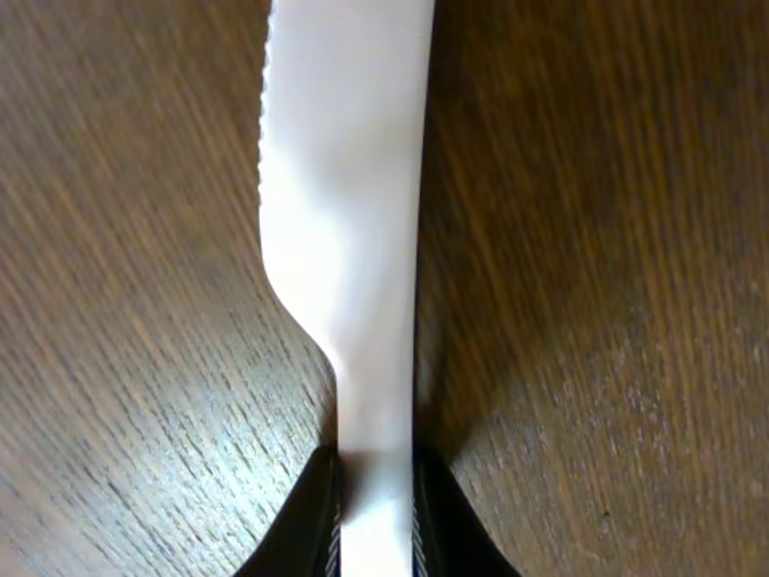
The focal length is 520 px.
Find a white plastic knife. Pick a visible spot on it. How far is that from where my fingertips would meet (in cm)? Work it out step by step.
Where the fingertips would meet: pixel (377, 474), depth ≈ 9.5 cm
White plastic knife: pixel (346, 45), depth ≈ 6.4 cm
Forward = object depth - fingertip depth = 6.4 - 9.5 = -3.1 cm
Right of the fingertips ≈ -0.3 cm
Down from the fingertips ≈ -6.4 cm
Total distance = √(forward² + right² + down²) = √((-3.1)² + (-0.3)² + (-6.4)²) = 7.1 cm
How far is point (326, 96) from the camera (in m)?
0.067
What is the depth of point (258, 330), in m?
0.084
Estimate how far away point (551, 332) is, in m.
0.082
